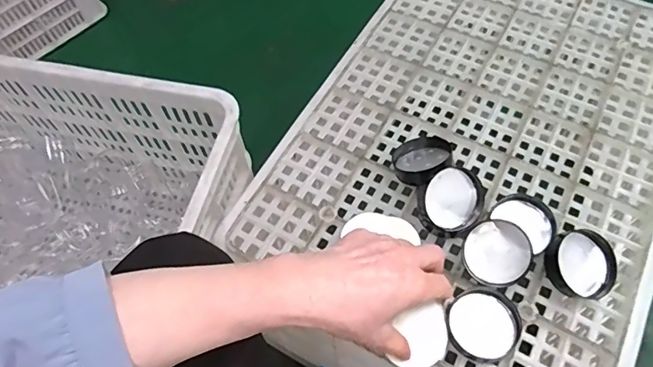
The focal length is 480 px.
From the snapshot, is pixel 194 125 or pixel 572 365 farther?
pixel 194 125

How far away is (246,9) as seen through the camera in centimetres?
187.8

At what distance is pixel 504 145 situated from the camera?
556mm

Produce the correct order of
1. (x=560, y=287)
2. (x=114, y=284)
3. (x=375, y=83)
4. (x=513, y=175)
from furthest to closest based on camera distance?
(x=375, y=83) → (x=513, y=175) → (x=560, y=287) → (x=114, y=284)

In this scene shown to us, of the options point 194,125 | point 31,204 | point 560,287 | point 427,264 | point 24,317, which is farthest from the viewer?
point 31,204

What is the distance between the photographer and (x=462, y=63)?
61.9 centimetres

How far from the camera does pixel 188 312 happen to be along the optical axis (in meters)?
0.34

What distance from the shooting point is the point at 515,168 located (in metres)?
0.54

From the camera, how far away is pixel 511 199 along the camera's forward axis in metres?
0.51

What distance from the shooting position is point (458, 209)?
1.631 feet

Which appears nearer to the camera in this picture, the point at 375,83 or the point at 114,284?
the point at 114,284

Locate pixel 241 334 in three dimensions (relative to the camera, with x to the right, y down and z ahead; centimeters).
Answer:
(-6.2, 10.9, 35.1)

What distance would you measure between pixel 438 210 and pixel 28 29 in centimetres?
103.0

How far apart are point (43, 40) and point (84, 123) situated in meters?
0.46

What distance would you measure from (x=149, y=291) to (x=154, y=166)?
56.2cm

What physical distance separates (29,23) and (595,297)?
1.18m

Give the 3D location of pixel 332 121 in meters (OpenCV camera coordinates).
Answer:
(0.007, -0.076, 0.592)

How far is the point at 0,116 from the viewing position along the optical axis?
0.84m

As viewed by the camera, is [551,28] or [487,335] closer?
[487,335]

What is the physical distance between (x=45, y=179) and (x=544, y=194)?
0.82 m

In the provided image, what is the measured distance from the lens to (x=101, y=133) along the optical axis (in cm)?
81.6

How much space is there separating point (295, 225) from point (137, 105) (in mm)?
351

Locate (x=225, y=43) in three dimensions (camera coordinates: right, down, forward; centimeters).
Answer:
(-39.2, -54.2, 187.0)
